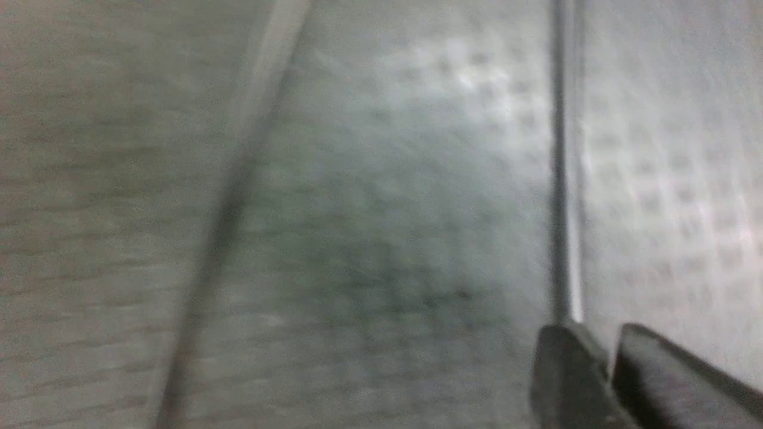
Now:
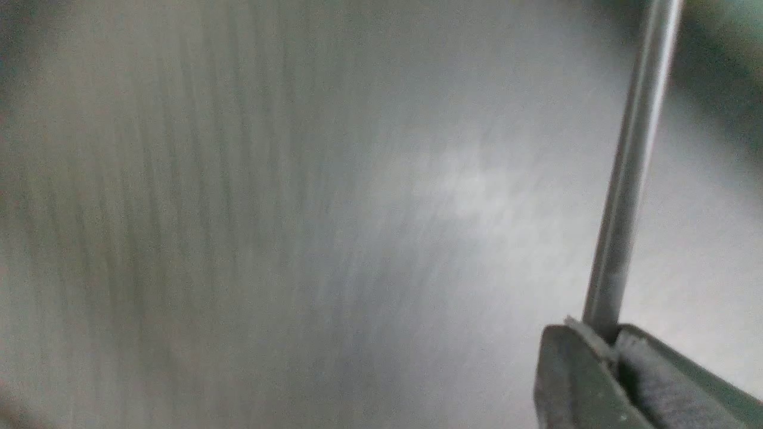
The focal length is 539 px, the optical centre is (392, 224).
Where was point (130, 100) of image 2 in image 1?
out of view
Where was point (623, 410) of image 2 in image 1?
on the gripper
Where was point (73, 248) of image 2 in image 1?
out of view
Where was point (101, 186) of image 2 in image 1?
out of view
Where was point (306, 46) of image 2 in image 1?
out of view
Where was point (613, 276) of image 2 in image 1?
moved
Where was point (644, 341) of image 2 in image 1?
on the gripper
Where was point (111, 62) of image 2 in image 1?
out of view
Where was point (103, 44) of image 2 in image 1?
out of view
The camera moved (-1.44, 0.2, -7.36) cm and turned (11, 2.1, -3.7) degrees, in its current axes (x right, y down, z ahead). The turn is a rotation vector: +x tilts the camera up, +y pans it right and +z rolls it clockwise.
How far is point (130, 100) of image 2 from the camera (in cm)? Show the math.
Match in image 1: out of view, so can't triangulate
Depth by eye: about 23.8 cm
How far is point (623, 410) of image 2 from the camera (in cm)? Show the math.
Match in image 1: it moves with the camera, so can't triangulate
Depth by eye: about 8.5 cm
